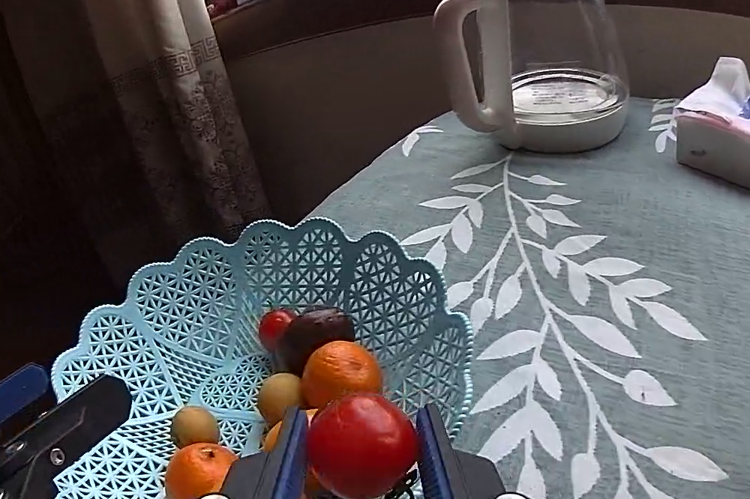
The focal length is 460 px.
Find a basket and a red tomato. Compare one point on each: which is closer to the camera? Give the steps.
Basket: at (180, 339), depth ≈ 27.3 cm
Red tomato: at (364, 443), depth ≈ 11.0 cm
Comparison: 11.0 < 27.3
Closer to the camera: red tomato
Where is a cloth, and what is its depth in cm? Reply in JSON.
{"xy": [726, 360], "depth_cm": 18.2}
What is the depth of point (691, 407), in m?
0.17
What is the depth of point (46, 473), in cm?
10.4
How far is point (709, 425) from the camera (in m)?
0.16
